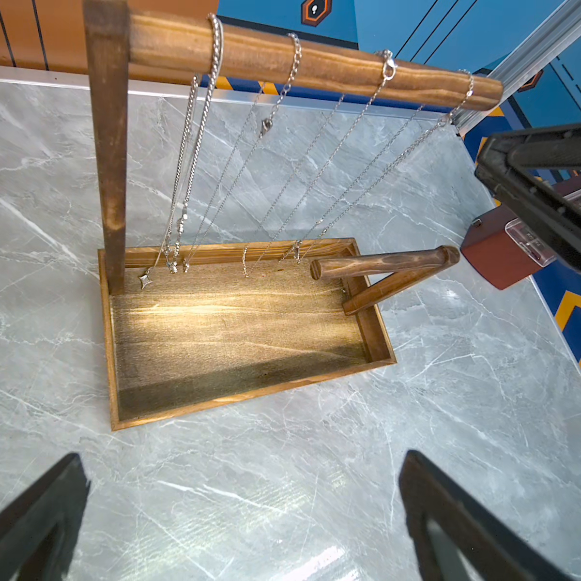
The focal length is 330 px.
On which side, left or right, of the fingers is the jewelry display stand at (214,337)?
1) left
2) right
1
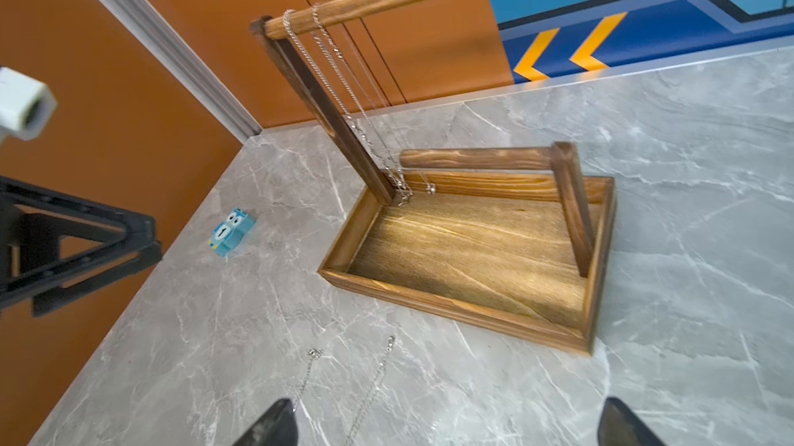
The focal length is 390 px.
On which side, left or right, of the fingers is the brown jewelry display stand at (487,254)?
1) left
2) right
2
